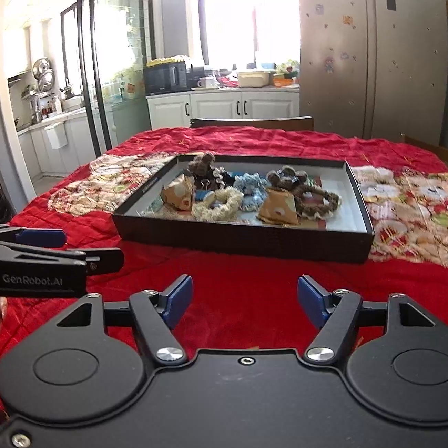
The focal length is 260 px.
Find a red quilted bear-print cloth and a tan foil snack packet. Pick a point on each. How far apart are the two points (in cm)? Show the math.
Red quilted bear-print cloth: at (244, 304), depth ≈ 23.2 cm
Tan foil snack packet: at (177, 193), depth ≈ 35.2 cm
Gap across the image ≈ 14.9 cm
Depth gap = 35.2 - 23.2 = 12.0 cm
Distance = √(gap across the image² + depth gap²) = √(14.9² + 12.0²) = 19.1 cm
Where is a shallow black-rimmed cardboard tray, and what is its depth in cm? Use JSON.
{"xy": [346, 238], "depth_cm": 25.2}
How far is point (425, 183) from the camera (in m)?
0.416
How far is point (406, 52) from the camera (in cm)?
99.4
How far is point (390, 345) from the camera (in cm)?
5.4
